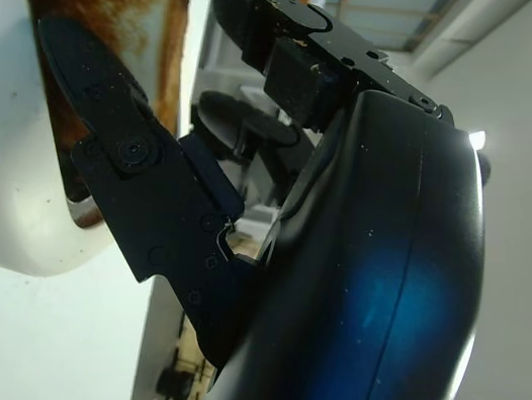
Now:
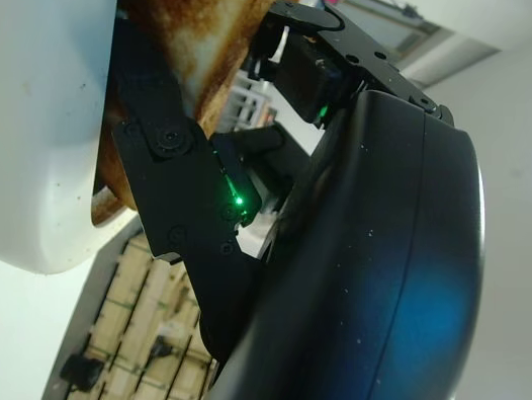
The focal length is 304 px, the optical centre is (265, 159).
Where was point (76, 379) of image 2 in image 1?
[171, 392]
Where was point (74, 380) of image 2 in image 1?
[169, 393]
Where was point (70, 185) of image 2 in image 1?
[34, 189]
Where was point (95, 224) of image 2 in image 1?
[83, 226]
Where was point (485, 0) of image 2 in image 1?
out of view
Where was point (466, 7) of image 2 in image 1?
out of view
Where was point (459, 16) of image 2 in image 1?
out of view
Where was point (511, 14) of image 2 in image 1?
out of view
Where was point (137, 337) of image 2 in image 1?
hidden
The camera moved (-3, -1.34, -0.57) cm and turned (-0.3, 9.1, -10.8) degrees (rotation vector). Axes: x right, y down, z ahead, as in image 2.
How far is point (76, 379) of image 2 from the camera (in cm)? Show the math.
In image 1: (171, 392)
Lens distortion: small
Corrected for the turn = (171, 392) rotated by (0.3, -9.1, 10.8) degrees = (69, 379)
Parallax in x = 69 - 76 = -7 px, too small to triangulate
Estimated depth ≈ 233.5 cm
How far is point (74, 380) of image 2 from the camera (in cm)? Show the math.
In image 1: (169, 393)
Lens distortion: small
Corrected for the turn = (169, 393) rotated by (0.3, -9.1, 10.8) degrees = (67, 380)
Parallax in x = 67 - 74 = -7 px, too small to triangulate
Estimated depth ≈ 233.0 cm
